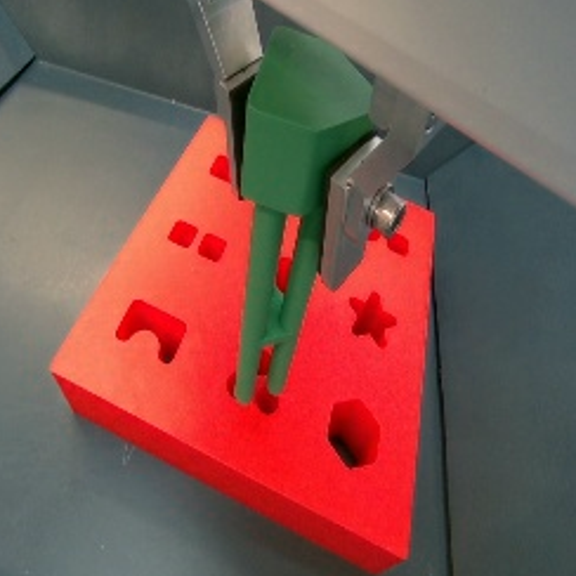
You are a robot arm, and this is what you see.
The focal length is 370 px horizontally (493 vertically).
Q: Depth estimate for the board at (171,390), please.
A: 22.7 centimeters
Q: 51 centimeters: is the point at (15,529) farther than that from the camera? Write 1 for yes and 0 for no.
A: 0
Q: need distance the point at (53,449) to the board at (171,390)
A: 9.7 centimeters
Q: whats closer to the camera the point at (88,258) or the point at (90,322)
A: The point at (90,322)
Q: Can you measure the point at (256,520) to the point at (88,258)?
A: 22.1 centimeters
